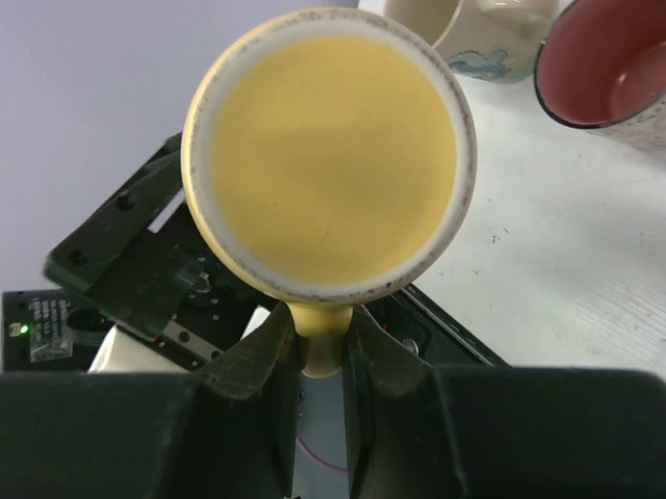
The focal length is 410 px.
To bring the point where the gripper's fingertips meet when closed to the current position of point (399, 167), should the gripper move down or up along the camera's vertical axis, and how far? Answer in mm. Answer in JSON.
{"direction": "up", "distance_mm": 36}

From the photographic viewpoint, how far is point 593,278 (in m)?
0.353

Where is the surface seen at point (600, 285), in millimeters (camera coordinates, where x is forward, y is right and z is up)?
(348, 232, -32)

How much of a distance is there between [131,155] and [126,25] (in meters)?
0.169

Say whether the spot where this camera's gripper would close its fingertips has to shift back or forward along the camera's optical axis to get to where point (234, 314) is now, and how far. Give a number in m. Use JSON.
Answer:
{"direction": "forward", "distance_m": 0.092}

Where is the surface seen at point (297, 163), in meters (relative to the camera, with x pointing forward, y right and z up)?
(0.084, -0.007, 0.017)

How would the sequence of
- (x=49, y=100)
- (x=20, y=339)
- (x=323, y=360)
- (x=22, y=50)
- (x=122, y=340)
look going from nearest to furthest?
(x=323, y=360), (x=122, y=340), (x=20, y=339), (x=22, y=50), (x=49, y=100)

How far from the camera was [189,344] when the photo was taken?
0.711 ft

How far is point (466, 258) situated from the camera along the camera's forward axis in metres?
0.463

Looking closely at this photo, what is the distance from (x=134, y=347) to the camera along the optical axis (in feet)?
0.681

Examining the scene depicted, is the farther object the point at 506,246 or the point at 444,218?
the point at 506,246

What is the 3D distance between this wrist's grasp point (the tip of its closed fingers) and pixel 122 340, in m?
0.120

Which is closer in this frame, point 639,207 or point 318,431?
point 639,207

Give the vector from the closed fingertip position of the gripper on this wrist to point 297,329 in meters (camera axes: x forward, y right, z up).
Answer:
(-0.038, -0.006, -0.003)

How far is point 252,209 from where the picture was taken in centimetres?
8.3

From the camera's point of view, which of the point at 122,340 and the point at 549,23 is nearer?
the point at 122,340

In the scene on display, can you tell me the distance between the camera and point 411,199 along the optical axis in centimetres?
8.8

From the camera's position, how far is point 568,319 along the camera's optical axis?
0.371 metres

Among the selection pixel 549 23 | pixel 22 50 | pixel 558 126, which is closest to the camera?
pixel 549 23

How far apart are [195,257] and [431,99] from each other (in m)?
0.178

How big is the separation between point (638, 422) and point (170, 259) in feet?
0.716

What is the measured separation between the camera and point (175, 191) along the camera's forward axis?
8.03 inches

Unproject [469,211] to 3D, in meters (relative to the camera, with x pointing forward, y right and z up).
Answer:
(0.457, 0.155, 0.041)

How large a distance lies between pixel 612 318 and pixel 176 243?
1.142ft

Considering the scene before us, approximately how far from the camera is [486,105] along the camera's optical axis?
1.430ft

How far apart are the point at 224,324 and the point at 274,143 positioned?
0.175 metres

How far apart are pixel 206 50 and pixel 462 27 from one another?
0.399 m
